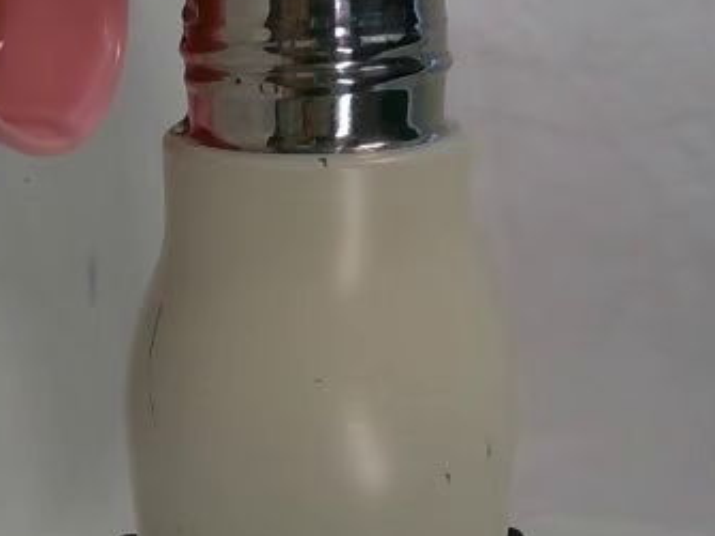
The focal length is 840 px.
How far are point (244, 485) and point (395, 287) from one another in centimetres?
3.7

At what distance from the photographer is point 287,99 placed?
0.117m

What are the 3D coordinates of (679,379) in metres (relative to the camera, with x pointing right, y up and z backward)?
(0.181, -0.063, -0.489)

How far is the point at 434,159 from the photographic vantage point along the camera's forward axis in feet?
0.407

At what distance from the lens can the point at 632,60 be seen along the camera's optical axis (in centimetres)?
52.9

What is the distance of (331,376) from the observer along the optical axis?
0.121m

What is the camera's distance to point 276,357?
0.121 meters

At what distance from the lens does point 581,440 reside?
1.612 ft

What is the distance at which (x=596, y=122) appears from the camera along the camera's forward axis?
20.68 inches

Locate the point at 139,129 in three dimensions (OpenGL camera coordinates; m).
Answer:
(-0.095, 0.061, -0.362)

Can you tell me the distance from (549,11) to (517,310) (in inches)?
7.53

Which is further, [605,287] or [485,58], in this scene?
[485,58]

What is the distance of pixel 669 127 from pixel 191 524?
0.458m

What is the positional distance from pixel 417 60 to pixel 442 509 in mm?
68

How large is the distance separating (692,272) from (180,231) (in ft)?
1.415

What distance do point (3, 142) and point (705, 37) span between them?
491 millimetres

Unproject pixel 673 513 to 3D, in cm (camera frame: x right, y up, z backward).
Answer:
(17.4, -13.6, -47.6)

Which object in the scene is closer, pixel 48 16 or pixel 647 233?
pixel 48 16

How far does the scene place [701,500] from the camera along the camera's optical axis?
0.475 m

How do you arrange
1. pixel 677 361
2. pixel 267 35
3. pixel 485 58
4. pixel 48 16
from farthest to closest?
1. pixel 485 58
2. pixel 677 361
3. pixel 48 16
4. pixel 267 35

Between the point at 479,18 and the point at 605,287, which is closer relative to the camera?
the point at 605,287

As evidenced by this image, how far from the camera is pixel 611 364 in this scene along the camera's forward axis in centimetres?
49.7

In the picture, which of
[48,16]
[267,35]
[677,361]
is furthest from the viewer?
[677,361]
